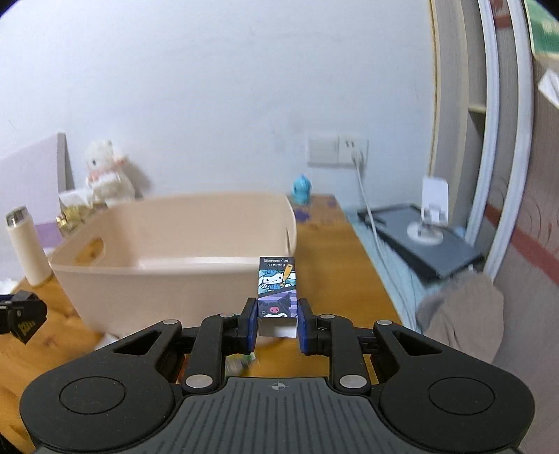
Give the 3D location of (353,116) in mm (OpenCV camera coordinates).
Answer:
(211, -348, 624)

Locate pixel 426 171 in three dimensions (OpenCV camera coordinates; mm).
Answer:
(473, -229, 695)

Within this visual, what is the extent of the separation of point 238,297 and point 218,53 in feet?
2.10

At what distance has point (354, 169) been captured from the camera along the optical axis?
0.70 meters

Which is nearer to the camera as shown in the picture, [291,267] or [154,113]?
[291,267]

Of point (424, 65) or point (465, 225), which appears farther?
point (465, 225)

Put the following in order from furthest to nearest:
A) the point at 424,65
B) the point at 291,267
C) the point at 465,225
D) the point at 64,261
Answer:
1. the point at 465,225
2. the point at 424,65
3. the point at 64,261
4. the point at 291,267

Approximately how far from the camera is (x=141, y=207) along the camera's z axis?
1.263 ft

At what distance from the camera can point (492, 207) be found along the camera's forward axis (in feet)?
1.58

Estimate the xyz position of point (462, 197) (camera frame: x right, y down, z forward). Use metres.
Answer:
(0.608, -0.153, 0.683)

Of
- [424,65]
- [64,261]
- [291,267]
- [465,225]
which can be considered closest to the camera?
[291,267]

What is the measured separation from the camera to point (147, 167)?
68.4 cm

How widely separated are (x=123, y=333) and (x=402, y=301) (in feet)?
1.54

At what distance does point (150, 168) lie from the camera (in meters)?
0.69

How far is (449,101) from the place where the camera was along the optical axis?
0.56 m

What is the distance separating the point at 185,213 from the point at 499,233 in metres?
0.64

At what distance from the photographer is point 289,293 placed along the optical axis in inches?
5.43

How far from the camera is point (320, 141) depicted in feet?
2.16

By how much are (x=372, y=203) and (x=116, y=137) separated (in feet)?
2.64

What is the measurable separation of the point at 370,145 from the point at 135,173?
69.5 cm

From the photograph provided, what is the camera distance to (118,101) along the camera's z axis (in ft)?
1.89

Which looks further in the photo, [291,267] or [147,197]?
[147,197]

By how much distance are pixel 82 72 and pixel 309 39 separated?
69.1cm
